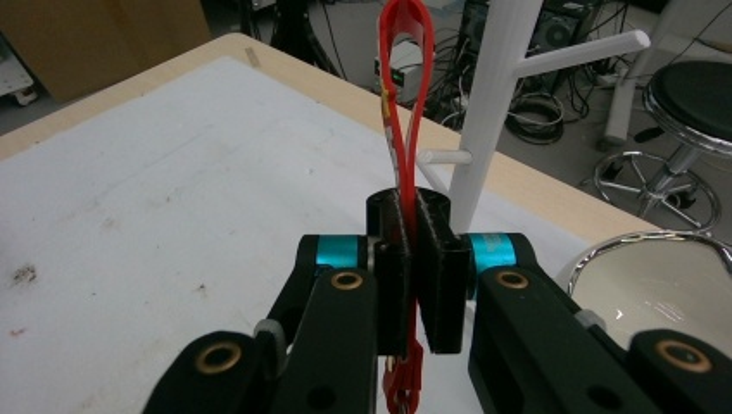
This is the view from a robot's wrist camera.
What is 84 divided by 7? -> 84 divided by 7 is 12.
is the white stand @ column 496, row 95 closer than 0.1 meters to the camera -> no
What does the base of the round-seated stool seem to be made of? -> Shiny chrome-like metal
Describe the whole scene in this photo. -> A black gripper with blue-teal accents holds a looped red strap above a white-covered table. A white stand with pegs and a shiny, pale bowl are nearby. In the background there are tangled cables, a stool with a dark seat and a brown panel or box on a grey floor.
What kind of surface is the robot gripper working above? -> It is working above a table with a light wood edge and a white covering.
